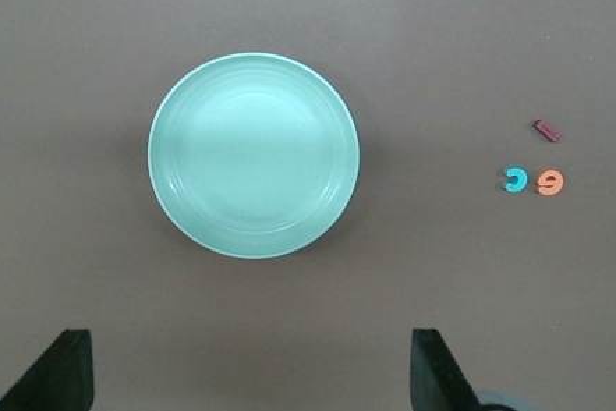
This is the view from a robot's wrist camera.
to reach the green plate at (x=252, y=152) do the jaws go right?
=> no
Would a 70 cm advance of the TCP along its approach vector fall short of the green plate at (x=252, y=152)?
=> no
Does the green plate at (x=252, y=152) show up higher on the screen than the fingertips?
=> yes
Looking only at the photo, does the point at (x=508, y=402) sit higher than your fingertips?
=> no
